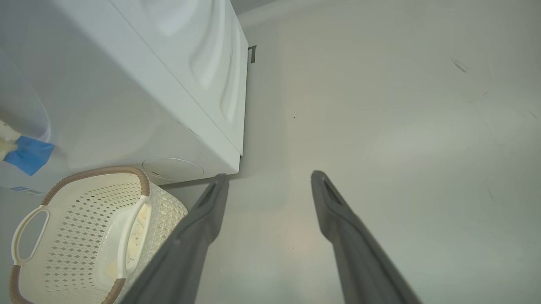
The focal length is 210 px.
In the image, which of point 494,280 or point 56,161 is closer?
point 494,280

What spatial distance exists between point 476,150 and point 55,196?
76.3 cm

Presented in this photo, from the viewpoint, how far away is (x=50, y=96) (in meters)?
0.222

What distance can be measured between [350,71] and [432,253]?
0.384 metres

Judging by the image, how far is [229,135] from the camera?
39.2 centimetres

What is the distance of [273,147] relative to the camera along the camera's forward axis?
44.9 cm

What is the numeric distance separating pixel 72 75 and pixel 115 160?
0.186 m

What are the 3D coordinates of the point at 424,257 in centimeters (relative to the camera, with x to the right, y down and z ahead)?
(21.8, 15.3, 28.1)

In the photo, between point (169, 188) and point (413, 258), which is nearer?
point (413, 258)

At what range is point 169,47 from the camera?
0.268 meters

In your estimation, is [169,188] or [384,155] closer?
[384,155]

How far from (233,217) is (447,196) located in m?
0.363

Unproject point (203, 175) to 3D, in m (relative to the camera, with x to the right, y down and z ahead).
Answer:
(-0.129, 0.052, 0.409)

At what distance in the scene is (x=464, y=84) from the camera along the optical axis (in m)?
0.381

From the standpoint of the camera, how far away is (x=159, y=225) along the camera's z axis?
1.065ft

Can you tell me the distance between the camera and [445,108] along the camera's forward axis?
1.220 feet

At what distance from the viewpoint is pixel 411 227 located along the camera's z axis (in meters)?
0.304
